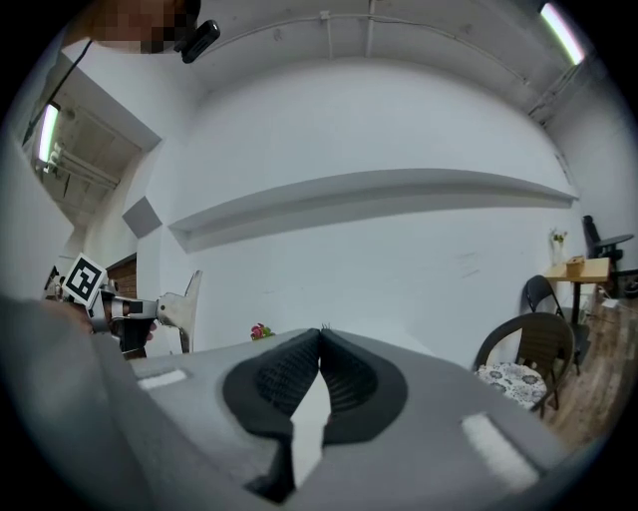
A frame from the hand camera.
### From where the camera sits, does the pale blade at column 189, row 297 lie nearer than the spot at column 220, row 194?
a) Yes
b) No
a

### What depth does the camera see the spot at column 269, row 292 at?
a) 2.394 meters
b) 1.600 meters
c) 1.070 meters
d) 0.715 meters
d

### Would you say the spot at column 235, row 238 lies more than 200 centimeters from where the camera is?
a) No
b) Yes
a

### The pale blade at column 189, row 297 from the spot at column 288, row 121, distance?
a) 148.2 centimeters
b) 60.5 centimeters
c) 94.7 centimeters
c

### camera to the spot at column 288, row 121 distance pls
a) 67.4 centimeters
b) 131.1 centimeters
a

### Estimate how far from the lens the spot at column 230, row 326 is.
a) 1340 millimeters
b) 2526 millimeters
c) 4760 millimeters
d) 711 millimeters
d

